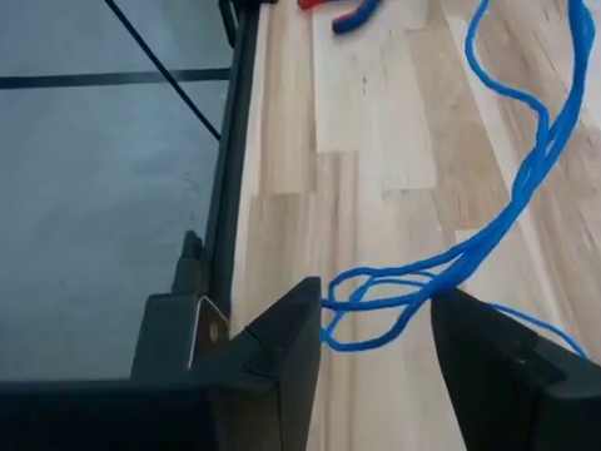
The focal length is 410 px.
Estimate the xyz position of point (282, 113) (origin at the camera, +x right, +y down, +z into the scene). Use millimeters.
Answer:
(-14, -89, 327)

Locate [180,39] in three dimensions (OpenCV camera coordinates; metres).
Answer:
(-0.478, -0.753, 1.693)

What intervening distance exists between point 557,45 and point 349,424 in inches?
14.42

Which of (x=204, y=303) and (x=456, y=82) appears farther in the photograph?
(x=456, y=82)

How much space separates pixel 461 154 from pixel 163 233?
1027mm

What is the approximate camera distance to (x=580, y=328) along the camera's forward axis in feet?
0.689

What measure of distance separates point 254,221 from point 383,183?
0.092 meters

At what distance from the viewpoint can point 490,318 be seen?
0.256 feet

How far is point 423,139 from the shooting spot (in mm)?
297

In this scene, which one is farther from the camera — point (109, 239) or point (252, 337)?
point (109, 239)

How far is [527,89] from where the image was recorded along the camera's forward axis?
0.318 meters

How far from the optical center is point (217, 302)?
243 mm

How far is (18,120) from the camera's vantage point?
150.1 centimetres

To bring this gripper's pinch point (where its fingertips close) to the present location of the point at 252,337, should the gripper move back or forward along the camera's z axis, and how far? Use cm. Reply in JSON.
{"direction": "back", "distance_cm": 3.6}

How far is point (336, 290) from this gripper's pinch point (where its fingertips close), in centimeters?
13.3

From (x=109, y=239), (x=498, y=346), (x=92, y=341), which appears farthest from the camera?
(x=109, y=239)

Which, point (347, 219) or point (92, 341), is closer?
point (347, 219)

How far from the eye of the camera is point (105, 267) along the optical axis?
114.2 centimetres

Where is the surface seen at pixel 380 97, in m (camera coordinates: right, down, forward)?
(0.066, -0.105, 0.328)

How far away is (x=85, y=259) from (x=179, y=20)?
3.729 feet

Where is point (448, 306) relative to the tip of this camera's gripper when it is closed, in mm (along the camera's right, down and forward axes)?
(12, -1, -20)

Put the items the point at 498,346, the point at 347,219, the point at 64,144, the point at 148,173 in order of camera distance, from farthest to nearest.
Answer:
the point at 64,144, the point at 148,173, the point at 347,219, the point at 498,346

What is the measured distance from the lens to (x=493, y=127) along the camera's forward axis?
0.977ft

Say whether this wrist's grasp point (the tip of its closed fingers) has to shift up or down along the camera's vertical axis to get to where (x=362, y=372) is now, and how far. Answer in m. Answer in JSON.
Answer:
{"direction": "down", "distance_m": 0.059}

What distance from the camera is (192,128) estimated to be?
140.4 cm

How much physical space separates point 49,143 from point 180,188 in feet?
1.706

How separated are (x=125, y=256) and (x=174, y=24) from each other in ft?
3.616
